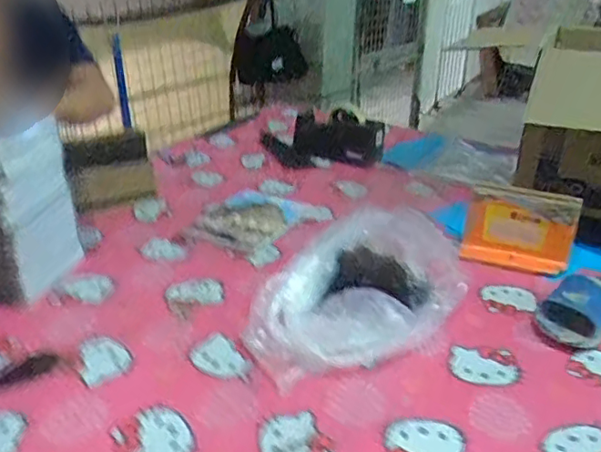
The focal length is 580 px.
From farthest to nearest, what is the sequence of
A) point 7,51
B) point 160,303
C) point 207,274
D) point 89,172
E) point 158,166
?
point 158,166 → point 7,51 → point 89,172 → point 207,274 → point 160,303

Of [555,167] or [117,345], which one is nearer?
[117,345]

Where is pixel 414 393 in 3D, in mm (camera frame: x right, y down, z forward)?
(126, 184, 644)

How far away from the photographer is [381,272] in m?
0.81

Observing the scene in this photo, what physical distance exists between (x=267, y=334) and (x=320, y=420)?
13.2cm

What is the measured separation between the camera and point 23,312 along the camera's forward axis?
0.78 meters

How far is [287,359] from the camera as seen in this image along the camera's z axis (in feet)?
2.25

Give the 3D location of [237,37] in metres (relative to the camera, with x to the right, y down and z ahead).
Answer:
(-0.292, -0.867, 2.695)

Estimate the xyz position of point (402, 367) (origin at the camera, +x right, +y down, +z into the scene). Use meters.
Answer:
(0.118, 0.165, 0.680)

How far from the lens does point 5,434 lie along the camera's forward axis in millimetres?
589

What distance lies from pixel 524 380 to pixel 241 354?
33.3cm

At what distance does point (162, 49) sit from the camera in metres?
2.19

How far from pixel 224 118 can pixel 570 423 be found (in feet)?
6.94

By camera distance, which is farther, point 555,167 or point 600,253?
point 555,167

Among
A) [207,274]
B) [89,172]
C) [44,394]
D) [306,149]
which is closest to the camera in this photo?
[44,394]

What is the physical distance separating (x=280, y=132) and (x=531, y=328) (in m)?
0.85

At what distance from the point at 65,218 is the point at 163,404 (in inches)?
15.65

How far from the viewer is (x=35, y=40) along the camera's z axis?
1.09m

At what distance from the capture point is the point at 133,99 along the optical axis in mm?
2154

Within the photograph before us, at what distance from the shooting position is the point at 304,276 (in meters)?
0.78

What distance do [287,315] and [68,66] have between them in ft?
2.34

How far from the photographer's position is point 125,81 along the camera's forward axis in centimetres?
206.1
